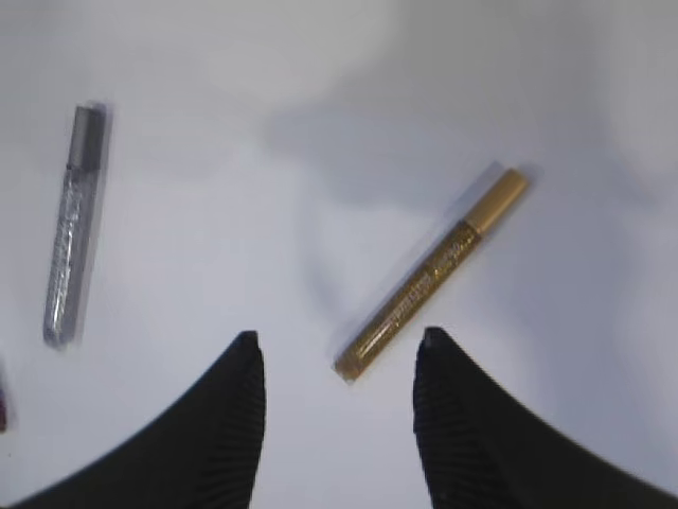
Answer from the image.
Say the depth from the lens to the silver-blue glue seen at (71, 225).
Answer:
Roughly 279 millimetres.
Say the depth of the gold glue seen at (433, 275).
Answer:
Roughly 248 millimetres.
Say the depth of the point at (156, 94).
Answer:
Roughly 275 millimetres.
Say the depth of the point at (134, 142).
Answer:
Roughly 280 millimetres.
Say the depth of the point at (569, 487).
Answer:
Roughly 63 millimetres.
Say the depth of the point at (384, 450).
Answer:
Roughly 269 millimetres.
